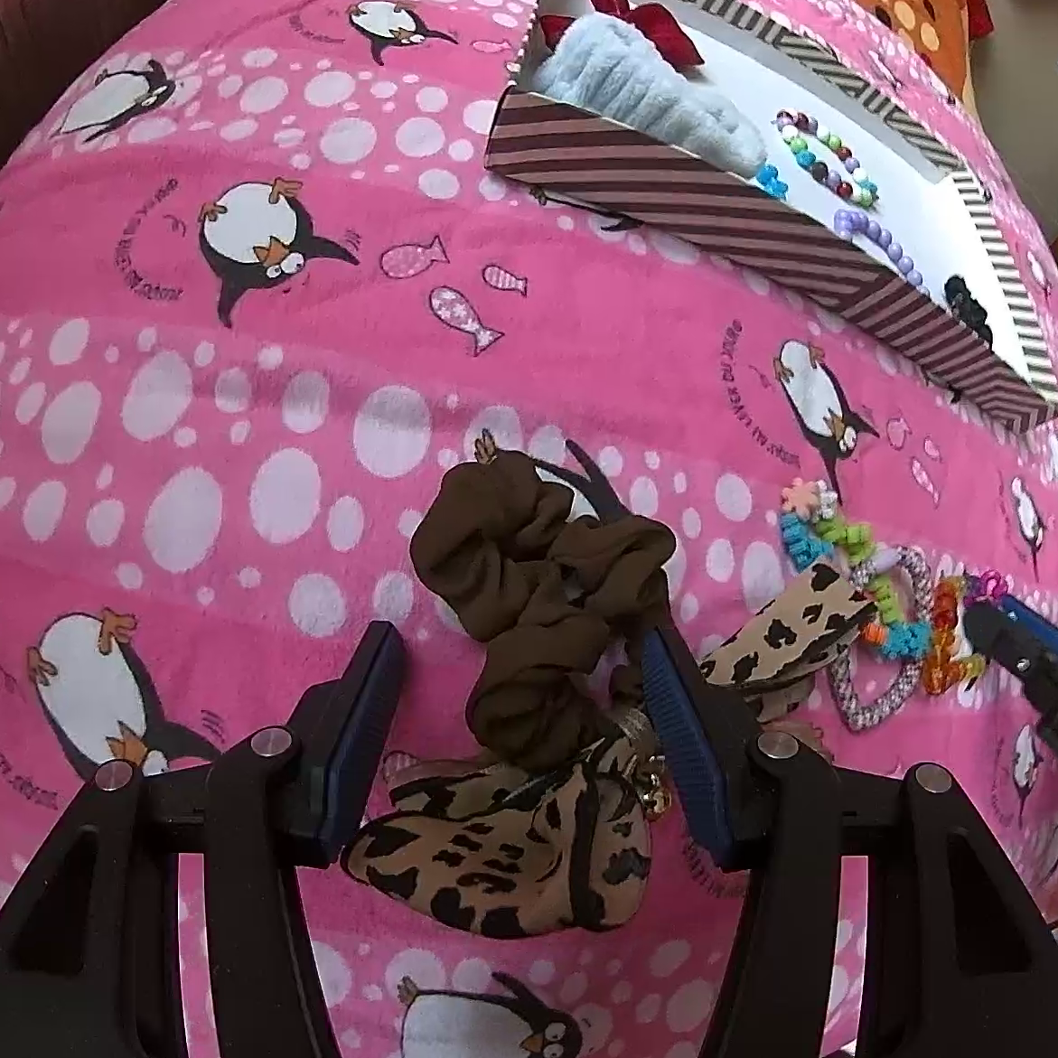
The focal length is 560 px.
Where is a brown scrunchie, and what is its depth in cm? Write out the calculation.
Position in the image: (539, 585)
Edge pixels: (468, 722), (571, 521)
Apparent span = sqrt((571 - 468)^2 + (722 - 521)^2) = 226 px
Physical span: about 4.7 cm
Depth = focal length * physical span / apparent span = 560 * 4.7 / 226 = 11.6 cm
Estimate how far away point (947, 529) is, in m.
0.18
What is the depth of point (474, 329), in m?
0.14
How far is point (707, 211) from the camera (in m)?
0.16
